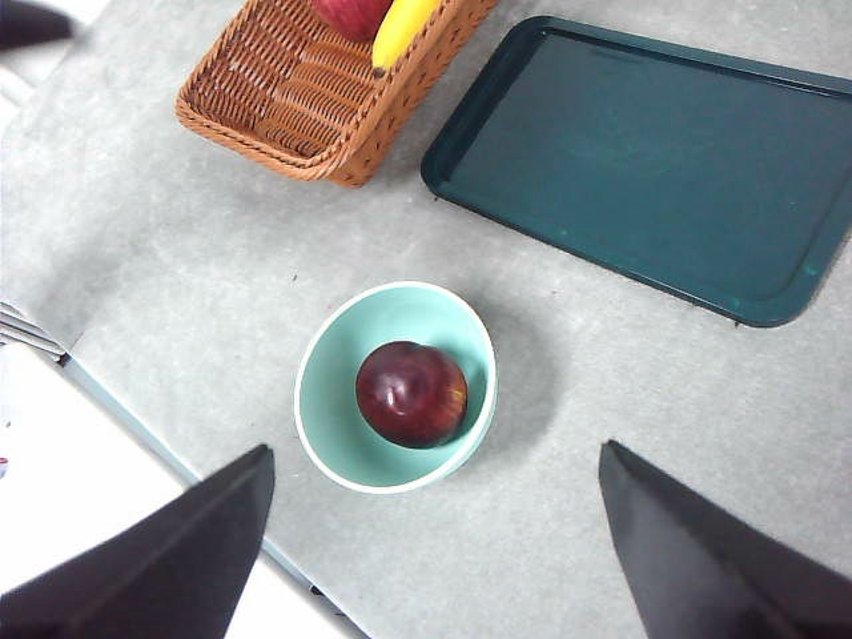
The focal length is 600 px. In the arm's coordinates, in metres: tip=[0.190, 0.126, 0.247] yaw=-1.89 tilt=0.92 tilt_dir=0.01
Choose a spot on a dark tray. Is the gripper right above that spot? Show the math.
Dark tray: pixel (651, 175)
Going straight down, the gripper lands at: (601, 566)
Error right in the picture ≈ 0.059 m
Error up in the picture ≈ 0.226 m
Picture right, in the arm's axes = (cos(yaw), sin(yaw)) = (cos(-1.89), sin(-1.89)) = (-0.314, -0.949)
Picture up, in the arm's axes = (-sin(yaw), cos(yaw)) = (0.949, -0.314)
Move = error right × picture right + error up × picture up = 0.059 × (-0.314, -0.949) + 0.226 × (0.949, -0.314) = (0.196, -0.127) m
New position = tip + move = (0.190, 0.126) + (0.196, -0.127) = (0.386, -0.001) m
Length of the move = √(0.196² + (-0.127)²) = 0.234 m
Lined up (within 0.02 m)? 0.234 ≥ 0.02, so no
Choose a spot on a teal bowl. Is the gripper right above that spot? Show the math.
Teal bowl: pixel (328, 413)
Going straight down, the gripper lands at: (601, 566)
Error right in the picture ≈ -0.144 m
Error up in the picture ≈ 0.084 m
Picture right, in the arm's axes = (cos(yaw), sin(yaw)) = (cos(-1.89), sin(-1.89)) = (-0.314, -0.949)
Picture up, in the arm's axes = (-sin(yaw), cos(yaw)) = (0.949, -0.314)
Move = error right × picture right + error up × picture up = -0.144 × (-0.314, -0.949) + 0.084 × (0.949, -0.314) = (0.125, 0.110) m
New position = tip + move = (0.190, 0.126) + (0.125, 0.110) = (0.315, 0.236) m
Length of the move = √(0.125² + 0.110²) = 0.167 m
Lined up (within 0.02 m)? 0.167 ≥ 0.02, so no
